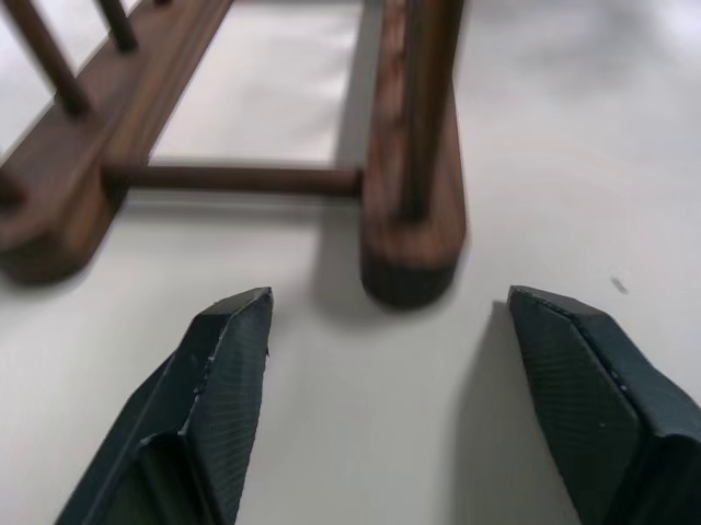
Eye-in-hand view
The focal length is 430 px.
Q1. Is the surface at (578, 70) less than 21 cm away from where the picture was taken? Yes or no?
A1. Yes.

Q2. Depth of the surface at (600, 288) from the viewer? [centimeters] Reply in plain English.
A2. The camera is separated from the surface at (600, 288) by 10.4 cm.

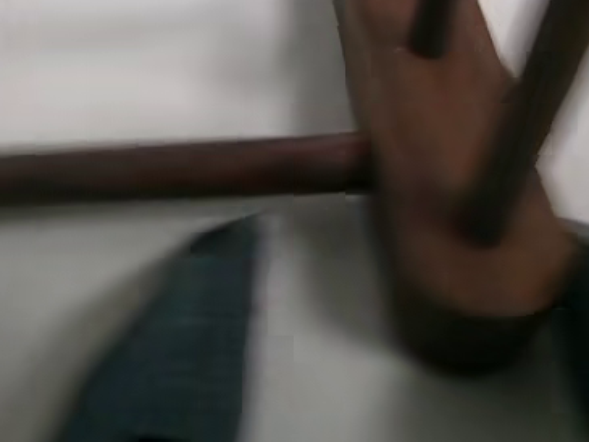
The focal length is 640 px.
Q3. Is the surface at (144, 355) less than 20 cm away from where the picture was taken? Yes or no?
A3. Yes.

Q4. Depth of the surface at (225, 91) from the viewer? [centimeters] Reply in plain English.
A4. The camera is separated from the surface at (225, 91) by 12.1 cm.

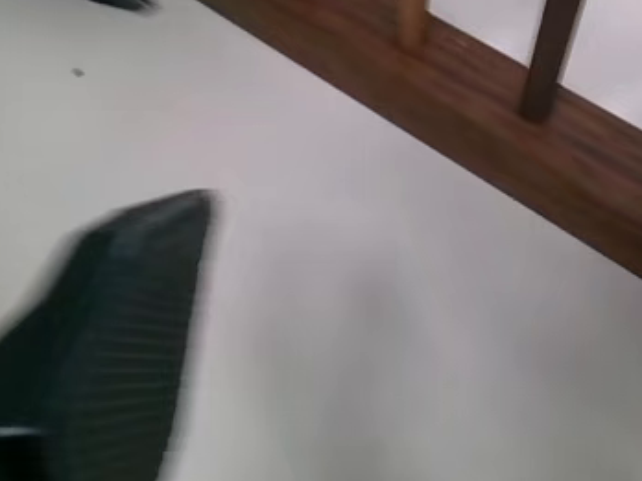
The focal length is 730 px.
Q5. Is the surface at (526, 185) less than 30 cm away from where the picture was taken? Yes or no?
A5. Yes.

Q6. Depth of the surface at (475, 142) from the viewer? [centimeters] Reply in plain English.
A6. The camera is separated from the surface at (475, 142) by 17.8 cm.

